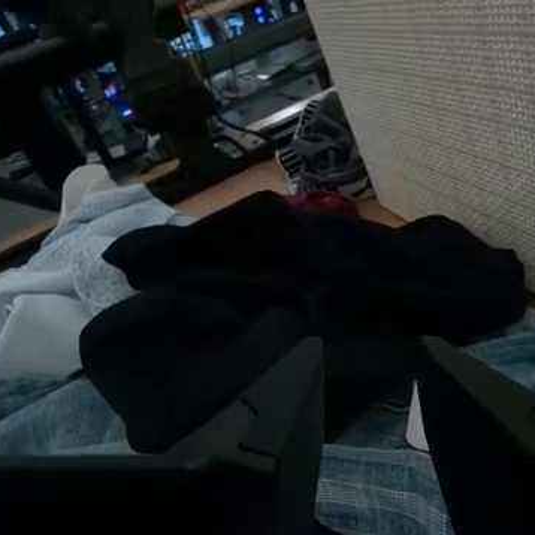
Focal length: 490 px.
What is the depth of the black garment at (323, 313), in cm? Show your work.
Actual size: about 21.0 cm
Opposite edges: (82, 332), (525, 298)
Size in the image = sqrt((525 - 82)^2 + (332 - 298)^2) = 444 px
Depth = focal length * actual size / size in the image = 490 * 21.0 / 444 = 23.2 cm
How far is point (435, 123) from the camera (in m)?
0.311
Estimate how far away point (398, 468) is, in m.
0.159
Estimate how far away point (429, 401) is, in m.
0.093
